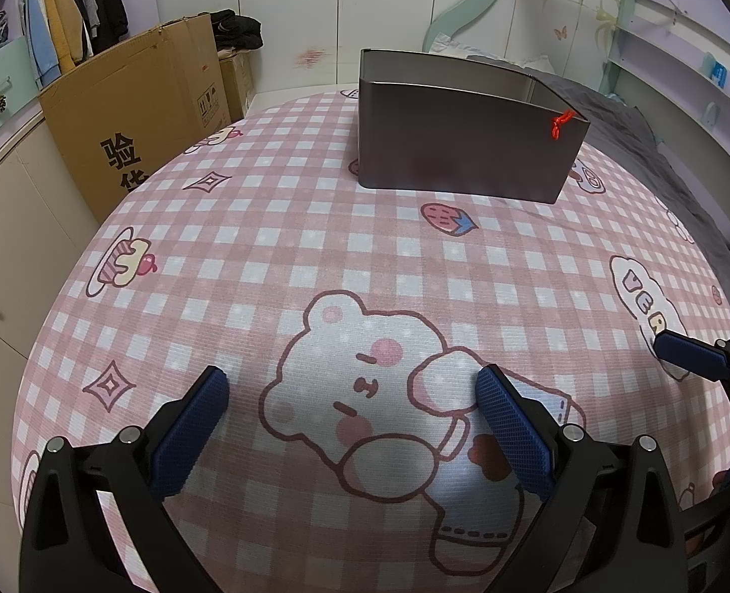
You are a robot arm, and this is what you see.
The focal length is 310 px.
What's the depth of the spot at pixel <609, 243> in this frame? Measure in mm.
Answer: 164
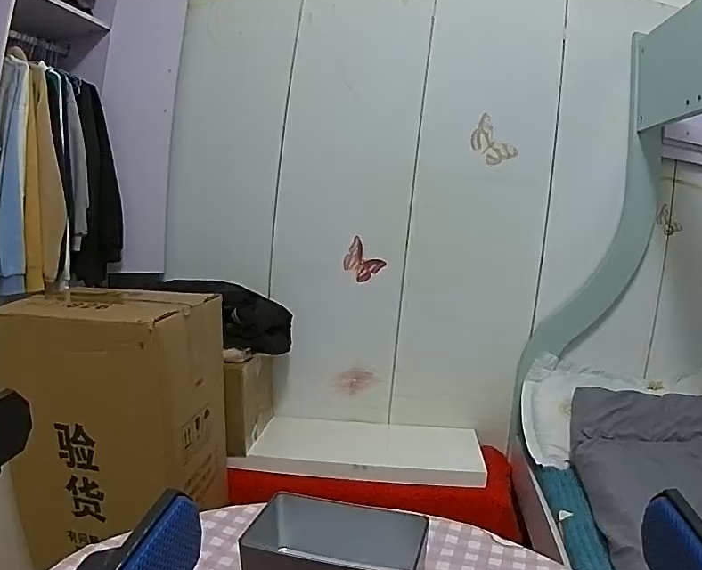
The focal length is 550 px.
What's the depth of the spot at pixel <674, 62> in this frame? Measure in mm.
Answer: 1127
